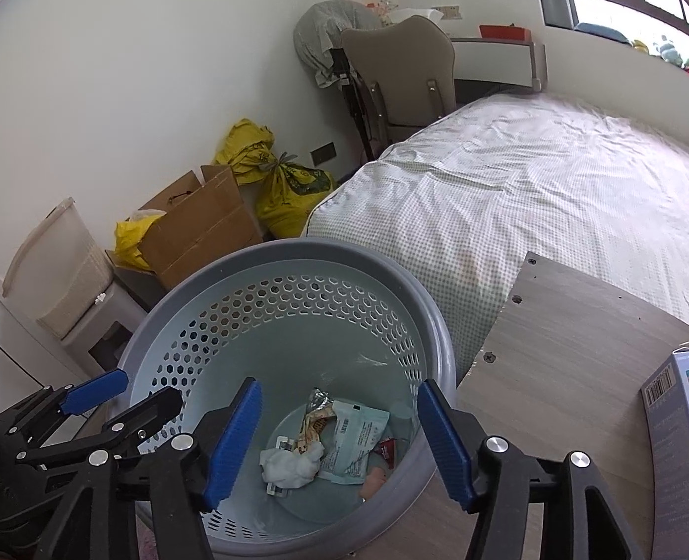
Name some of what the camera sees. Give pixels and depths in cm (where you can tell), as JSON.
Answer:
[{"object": "wooden board", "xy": [563, 361], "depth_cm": 15.8}, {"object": "grey-blue box", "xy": [677, 470]}]

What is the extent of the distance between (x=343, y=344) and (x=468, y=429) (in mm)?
250

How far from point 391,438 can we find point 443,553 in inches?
10.03

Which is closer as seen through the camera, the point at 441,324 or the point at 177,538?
the point at 177,538

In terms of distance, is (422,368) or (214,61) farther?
(214,61)

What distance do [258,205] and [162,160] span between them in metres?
0.478

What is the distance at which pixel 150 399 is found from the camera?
0.127 metres

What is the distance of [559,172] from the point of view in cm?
49.3

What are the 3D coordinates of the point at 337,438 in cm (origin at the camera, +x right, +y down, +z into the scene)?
(-0.8, 19.5, 34.2)

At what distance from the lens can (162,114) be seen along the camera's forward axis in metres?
0.896

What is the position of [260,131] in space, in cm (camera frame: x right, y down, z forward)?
(-35.2, -63.6, 115.4)

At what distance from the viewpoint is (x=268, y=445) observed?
1.267 ft

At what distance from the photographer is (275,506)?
306 mm

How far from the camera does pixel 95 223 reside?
2.766ft

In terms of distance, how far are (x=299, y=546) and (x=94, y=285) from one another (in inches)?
36.32

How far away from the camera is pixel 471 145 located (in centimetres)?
63.4

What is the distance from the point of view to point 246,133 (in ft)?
3.643

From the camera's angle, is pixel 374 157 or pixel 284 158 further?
pixel 374 157
